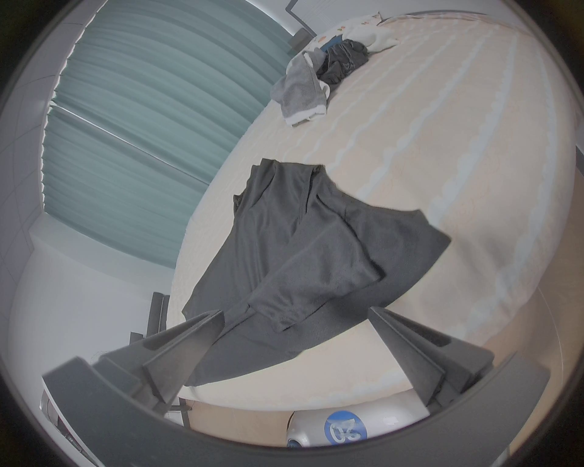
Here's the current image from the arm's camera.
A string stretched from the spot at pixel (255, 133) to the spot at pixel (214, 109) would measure 35.3 inches.
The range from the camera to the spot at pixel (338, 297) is 5.4 inches.
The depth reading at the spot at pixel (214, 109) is 44.2 inches.
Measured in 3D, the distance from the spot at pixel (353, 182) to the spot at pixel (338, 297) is 5.1 inches.
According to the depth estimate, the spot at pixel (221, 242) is 16.8 inches from the camera.
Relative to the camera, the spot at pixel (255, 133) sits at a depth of 28.5 inches.
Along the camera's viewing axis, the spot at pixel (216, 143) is 52.7 inches out.
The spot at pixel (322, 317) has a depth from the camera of 5.6 inches.
